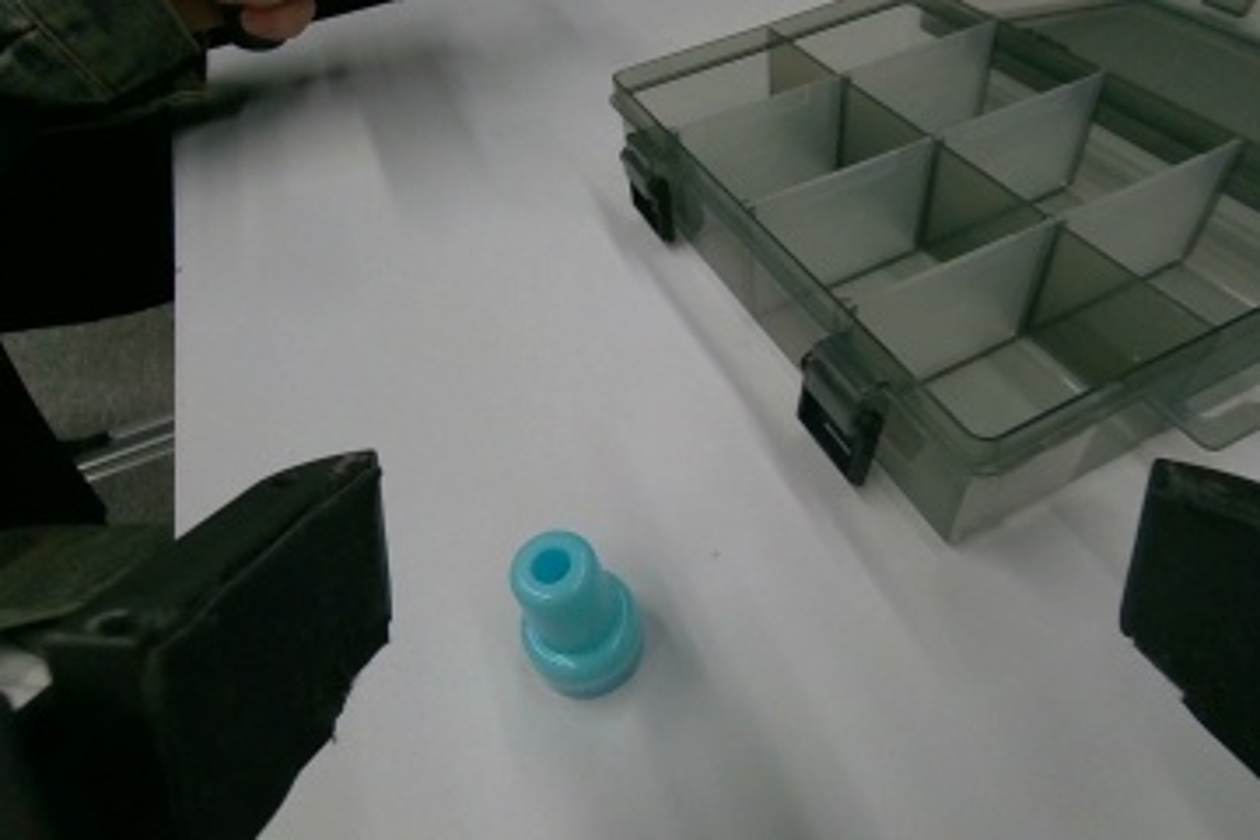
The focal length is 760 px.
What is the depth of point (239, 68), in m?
0.40
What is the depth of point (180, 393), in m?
0.25
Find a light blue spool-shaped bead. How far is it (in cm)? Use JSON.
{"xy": [582, 621], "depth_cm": 15.3}
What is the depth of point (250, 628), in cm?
6.5
